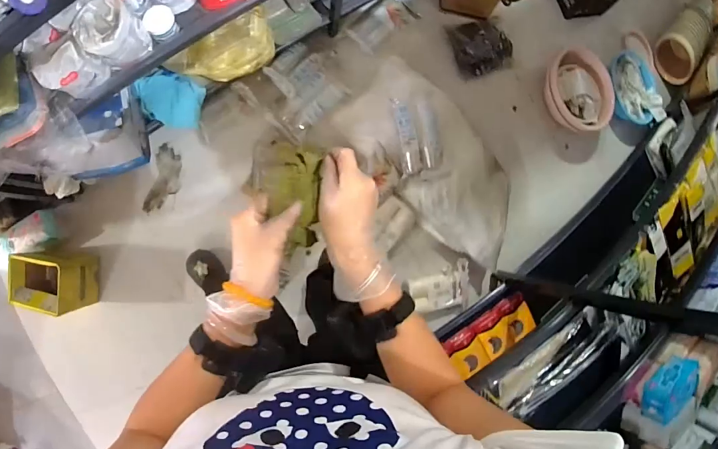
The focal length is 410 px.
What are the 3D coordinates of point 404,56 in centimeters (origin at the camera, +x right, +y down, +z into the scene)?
(18.2, -57.7, 135.4)

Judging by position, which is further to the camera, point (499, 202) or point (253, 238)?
point (499, 202)

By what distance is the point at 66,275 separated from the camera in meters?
1.079

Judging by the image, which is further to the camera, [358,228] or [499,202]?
[499,202]

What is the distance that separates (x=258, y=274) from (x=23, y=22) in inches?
25.15

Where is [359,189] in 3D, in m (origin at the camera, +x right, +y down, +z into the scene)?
(0.000, -0.036, 0.424)

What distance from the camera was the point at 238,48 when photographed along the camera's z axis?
110.5 cm

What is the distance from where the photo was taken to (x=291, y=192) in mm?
428

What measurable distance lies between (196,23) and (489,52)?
3.588 ft

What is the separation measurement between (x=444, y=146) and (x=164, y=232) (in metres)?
1.034

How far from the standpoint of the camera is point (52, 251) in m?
1.214

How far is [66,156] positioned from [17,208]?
0.584 m

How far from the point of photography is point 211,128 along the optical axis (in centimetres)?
132.5

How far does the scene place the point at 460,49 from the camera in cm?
140.8

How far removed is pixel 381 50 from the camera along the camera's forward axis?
1358 millimetres

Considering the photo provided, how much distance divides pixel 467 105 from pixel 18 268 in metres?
1.692

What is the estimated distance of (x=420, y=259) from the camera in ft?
4.889

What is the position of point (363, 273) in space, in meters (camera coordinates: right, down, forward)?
(0.006, 0.053, 0.443)

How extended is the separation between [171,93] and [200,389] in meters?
1.109

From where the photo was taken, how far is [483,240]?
4.605ft
